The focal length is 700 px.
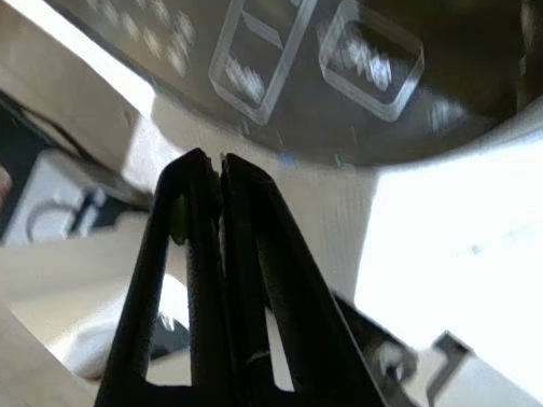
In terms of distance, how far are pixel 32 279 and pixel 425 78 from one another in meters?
0.243

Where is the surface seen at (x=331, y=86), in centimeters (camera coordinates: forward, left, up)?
(17.8, -1.4, 2.9)

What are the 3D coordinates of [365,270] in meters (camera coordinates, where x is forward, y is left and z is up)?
(0.428, -0.053, -0.040)

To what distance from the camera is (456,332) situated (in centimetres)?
40.5

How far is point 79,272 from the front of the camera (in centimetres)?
37.2

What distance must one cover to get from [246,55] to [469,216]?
230mm

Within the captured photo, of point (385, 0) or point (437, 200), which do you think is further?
point (437, 200)

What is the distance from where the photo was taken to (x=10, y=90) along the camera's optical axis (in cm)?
59.5

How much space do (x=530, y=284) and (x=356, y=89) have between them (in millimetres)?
238

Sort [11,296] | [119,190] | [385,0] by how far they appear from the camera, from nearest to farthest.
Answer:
[385,0] → [11,296] → [119,190]

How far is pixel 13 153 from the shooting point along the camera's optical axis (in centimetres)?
53.3

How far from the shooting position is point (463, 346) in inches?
15.95

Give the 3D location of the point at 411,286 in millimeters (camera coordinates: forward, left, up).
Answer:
(413, -76, -47)

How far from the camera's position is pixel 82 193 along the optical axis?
496 mm

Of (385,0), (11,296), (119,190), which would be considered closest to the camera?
(385,0)

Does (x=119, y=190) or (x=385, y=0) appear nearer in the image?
(x=385, y=0)

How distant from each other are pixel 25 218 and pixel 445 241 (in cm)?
31.5

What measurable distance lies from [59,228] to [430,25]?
402mm

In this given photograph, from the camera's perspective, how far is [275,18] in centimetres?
17.8

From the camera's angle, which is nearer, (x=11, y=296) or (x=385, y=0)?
(x=385, y=0)

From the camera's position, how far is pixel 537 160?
360 mm

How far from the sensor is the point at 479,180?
37.7 cm

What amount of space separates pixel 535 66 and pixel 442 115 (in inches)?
0.88
